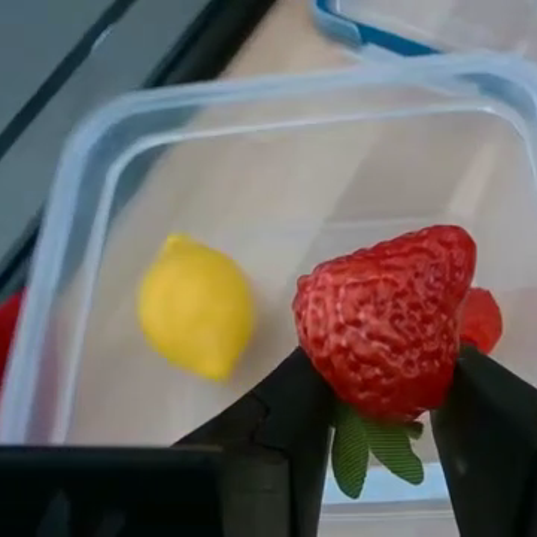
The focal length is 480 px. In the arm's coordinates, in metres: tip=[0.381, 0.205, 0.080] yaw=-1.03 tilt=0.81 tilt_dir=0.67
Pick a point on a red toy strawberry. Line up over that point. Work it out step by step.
Red toy strawberry: at (388, 316)
Where the gripper would land: (383, 357)
Offset right in the picture ~ 0.003 m
Offset up in the picture ~ -0.005 m (measured parallel to the ground, though from here the point appears above the landing spot)
Picture right, in the arm's axes = (cos(yaw), sin(yaw)) = (cos(-1.03), sin(-1.03)) = (0.515, -0.857)
Picture up, in the arm's axes = (-sin(yaw), cos(yaw)) = (0.857, 0.515)
Move = offset right * picture right + offset up * picture up = 0.003 * (0.515, -0.857) + (-0.005) * (0.857, 0.515) = (-0.003, -0.005) m
Goal = tip + move = (0.381, 0.205) + (-0.003, -0.005) = (0.378, 0.200) m
Distance to move = sqrt((-0.003)**2 + (-0.005)**2) = 0.006 m
Lined up already (within 0.02 m)? 0.006 < 0.02, so yes
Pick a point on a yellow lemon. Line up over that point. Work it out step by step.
Yellow lemon: at (199, 305)
Where the gripper would land: (383, 357)
Offset right in the picture ~ -0.065 m
Offset up in the picture ~ 0.033 m
Picture right, in the arm's axes = (cos(yaw), sin(yaw)) = (cos(-1.03), sin(-1.03)) = (0.515, -0.857)
Picture up, in the arm's axes = (-sin(yaw), cos(yaw)) = (0.857, 0.515)
Move = offset right * picture right + offset up * picture up = -0.065 * (0.515, -0.857) + 0.033 * (0.857, 0.515) = (-0.005, 0.073) m
Goal = tip + move = (0.381, 0.205) + (-0.005, 0.073) = (0.376, 0.278) m
Distance to move = sqrt((-0.005)**2 + 0.073**2) = 0.073 m
Lined up already (within 0.02 m)? 0.073 >= 0.02, so no
